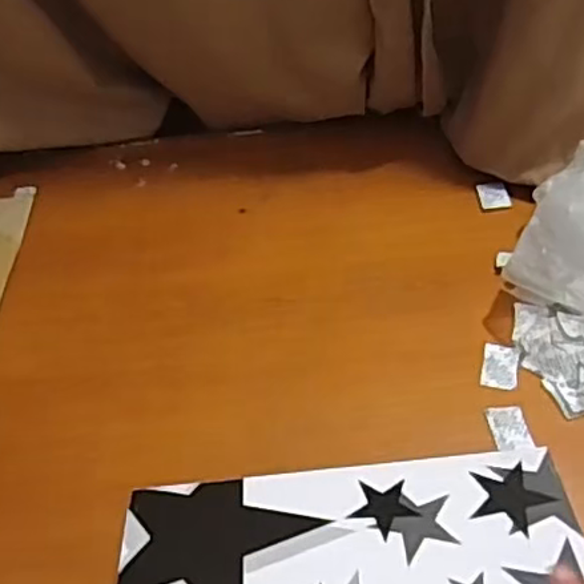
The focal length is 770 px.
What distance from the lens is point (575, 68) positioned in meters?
0.652

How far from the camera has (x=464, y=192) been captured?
0.778 meters

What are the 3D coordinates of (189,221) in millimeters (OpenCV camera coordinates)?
(-106, -73, 794)

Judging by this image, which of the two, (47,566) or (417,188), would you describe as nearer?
(47,566)

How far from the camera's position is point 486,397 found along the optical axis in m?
0.659

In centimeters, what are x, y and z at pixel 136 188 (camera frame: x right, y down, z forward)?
(-16.8, -11.2, 83.0)

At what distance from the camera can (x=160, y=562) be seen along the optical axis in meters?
0.482

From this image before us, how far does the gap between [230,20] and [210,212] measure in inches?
7.83

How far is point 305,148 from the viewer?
2.761ft

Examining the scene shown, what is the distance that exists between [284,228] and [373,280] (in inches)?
4.40

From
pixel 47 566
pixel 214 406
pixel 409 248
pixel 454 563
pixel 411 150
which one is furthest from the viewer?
pixel 411 150

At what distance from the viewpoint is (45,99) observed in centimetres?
79.1

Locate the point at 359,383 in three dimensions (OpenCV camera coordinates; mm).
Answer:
(58, 78, 673)

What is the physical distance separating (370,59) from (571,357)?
0.341 meters

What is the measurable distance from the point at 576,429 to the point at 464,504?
0.612ft

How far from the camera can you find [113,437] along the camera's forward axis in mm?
653

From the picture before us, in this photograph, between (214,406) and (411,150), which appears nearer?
(214,406)

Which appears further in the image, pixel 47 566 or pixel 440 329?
pixel 440 329

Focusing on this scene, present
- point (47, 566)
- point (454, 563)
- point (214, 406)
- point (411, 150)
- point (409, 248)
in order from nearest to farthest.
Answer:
1. point (454, 563)
2. point (47, 566)
3. point (214, 406)
4. point (409, 248)
5. point (411, 150)

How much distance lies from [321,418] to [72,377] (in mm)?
223

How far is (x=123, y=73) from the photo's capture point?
81.6 centimetres

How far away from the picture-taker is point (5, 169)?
839mm

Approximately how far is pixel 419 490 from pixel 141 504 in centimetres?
18.1
